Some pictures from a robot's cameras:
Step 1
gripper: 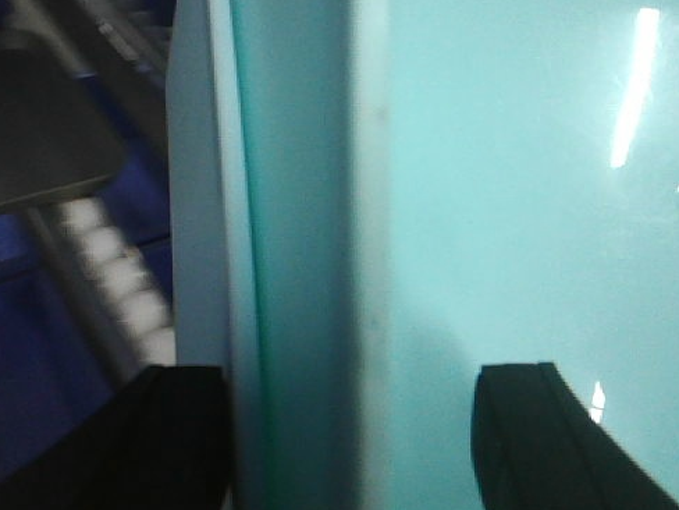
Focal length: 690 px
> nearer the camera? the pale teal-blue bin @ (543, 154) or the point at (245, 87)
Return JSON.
{"result": "point at (245, 87)"}
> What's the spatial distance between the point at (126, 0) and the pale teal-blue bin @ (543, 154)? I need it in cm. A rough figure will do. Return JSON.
{"result_cm": 53}
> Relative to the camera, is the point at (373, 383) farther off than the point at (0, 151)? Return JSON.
{"result": false}
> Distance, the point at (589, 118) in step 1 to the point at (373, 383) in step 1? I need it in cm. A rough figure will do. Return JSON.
{"result_cm": 15}
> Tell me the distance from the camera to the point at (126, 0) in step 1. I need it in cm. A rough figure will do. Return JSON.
{"result_cm": 61}
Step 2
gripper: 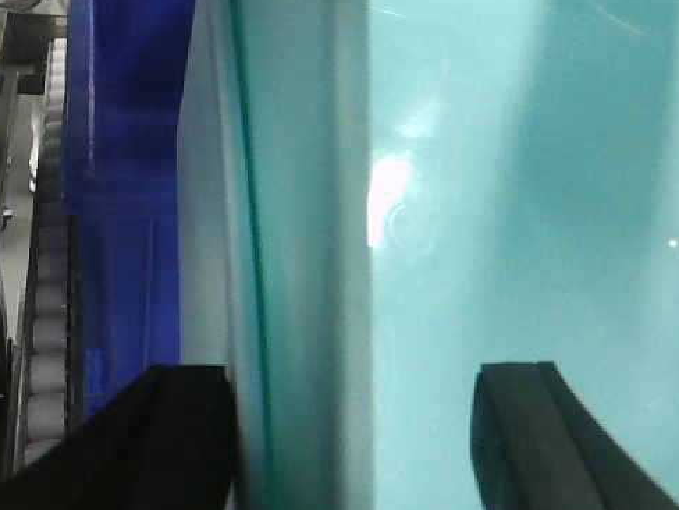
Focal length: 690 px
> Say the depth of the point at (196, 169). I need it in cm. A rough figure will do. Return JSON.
{"result_cm": 23}
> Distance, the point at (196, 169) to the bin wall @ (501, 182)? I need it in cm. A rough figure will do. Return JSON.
{"result_cm": 10}
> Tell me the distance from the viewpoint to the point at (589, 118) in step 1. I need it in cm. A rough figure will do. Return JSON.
{"result_cm": 20}
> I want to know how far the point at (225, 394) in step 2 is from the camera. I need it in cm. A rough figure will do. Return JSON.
{"result_cm": 11}
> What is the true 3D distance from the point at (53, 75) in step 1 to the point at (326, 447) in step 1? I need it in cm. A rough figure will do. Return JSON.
{"result_cm": 53}
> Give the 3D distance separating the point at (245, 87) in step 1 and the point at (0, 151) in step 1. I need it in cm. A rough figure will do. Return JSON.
{"result_cm": 43}
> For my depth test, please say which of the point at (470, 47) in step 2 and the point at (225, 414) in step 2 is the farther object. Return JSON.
{"result": "point at (470, 47) in step 2"}
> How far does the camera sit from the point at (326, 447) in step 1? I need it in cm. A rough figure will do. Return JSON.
{"result_cm": 9}
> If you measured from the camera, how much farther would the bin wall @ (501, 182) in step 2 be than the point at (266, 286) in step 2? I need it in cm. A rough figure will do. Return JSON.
{"result_cm": 10}
